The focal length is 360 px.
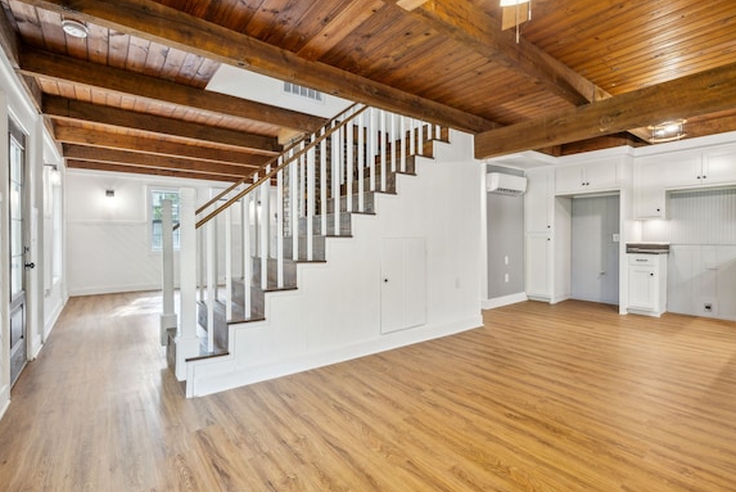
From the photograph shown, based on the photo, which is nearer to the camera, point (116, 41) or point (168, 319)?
point (116, 41)

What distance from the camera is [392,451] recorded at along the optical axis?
7.10 ft

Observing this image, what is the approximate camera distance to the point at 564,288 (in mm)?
6973

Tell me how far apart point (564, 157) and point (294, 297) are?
561cm

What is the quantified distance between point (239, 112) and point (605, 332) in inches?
213

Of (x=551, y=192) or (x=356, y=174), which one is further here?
(x=551, y=192)

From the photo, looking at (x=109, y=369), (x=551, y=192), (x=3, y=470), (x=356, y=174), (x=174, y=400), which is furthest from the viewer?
(x=551, y=192)

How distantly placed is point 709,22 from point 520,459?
344cm

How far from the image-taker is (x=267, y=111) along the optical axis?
4.60 m

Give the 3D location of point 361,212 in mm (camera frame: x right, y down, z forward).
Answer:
(-67, -358, 3897)

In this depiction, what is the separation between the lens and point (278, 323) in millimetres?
3328

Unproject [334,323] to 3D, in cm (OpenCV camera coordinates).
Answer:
(-34, 79, 369)

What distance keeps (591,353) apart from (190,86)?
17.1 feet

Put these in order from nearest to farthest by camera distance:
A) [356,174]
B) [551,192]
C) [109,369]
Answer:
[109,369], [356,174], [551,192]

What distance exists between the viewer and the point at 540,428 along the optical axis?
2.40 metres

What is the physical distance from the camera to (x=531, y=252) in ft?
22.8

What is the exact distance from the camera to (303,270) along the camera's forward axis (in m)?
3.49

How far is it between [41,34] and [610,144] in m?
7.37

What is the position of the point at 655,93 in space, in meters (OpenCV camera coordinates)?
(2.67, -1.42, 3.34)

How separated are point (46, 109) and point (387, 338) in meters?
4.67

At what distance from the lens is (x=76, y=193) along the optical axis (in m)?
7.75

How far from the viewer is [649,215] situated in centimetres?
574

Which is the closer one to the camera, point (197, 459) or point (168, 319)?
point (197, 459)
